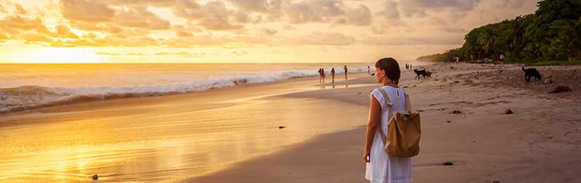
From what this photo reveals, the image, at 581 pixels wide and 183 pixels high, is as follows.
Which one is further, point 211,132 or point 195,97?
point 195,97

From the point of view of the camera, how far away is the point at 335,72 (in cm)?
6488

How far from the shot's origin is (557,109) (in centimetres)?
826

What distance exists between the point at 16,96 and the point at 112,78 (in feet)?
87.8

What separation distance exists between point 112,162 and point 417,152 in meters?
5.32

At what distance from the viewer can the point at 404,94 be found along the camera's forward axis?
309 cm

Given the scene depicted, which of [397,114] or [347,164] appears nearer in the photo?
[397,114]

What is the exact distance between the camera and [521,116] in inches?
314

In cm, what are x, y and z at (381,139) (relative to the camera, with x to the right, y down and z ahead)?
(76, 40, 310)

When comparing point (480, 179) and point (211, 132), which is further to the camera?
point (211, 132)

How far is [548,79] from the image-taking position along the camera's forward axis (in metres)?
12.6

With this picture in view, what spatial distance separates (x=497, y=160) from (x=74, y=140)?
8608 mm

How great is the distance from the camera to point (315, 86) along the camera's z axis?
26.8 metres

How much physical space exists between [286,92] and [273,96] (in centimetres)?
248

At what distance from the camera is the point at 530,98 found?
34.4 ft

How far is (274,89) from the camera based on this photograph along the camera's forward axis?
25812 mm

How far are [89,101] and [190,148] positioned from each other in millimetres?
16407

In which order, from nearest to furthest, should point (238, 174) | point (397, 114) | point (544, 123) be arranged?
1. point (397, 114)
2. point (238, 174)
3. point (544, 123)

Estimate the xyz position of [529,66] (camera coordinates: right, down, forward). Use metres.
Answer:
(20.44, -2.14, 31.73)

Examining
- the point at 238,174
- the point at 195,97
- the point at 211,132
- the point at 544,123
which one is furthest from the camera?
the point at 195,97

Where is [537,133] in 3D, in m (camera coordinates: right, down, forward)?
(4.19, 0.71, 6.30)

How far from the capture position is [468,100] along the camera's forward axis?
11.6 m

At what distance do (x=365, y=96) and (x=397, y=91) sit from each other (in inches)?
524
